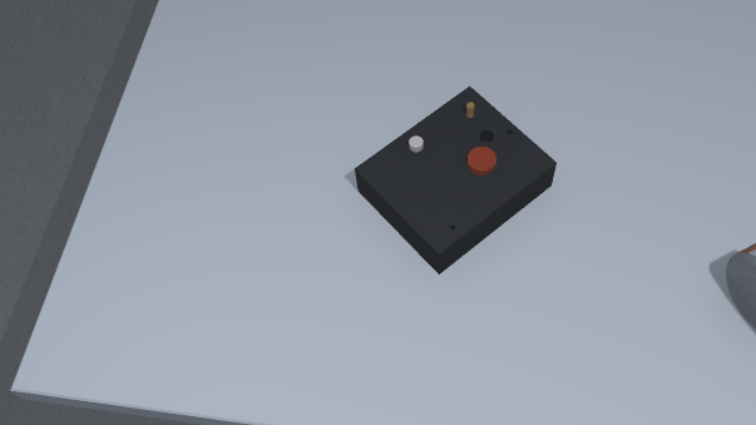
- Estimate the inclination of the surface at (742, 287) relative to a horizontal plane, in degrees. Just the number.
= 90
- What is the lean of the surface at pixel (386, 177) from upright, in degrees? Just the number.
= 90
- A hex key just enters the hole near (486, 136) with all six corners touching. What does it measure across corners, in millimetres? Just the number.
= 15
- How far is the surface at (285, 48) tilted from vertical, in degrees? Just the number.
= 90
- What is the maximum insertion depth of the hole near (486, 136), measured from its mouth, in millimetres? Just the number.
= 17
